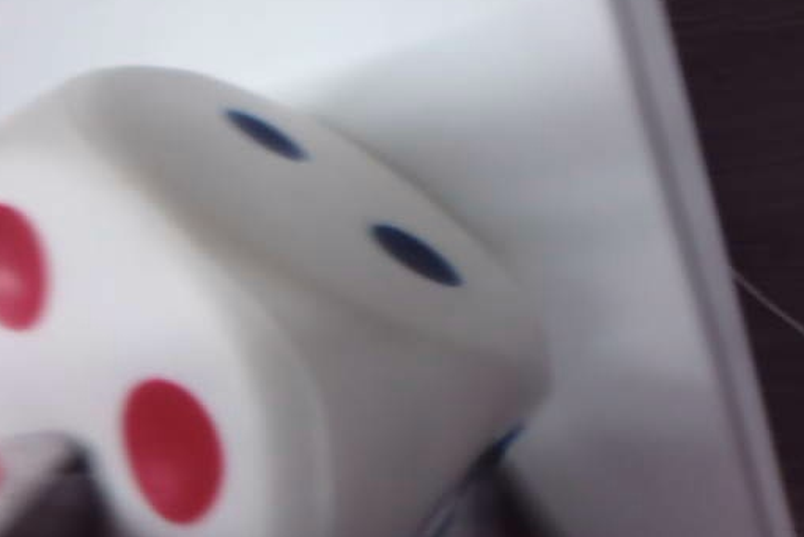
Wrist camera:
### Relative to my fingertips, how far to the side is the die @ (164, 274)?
Left 1.3cm

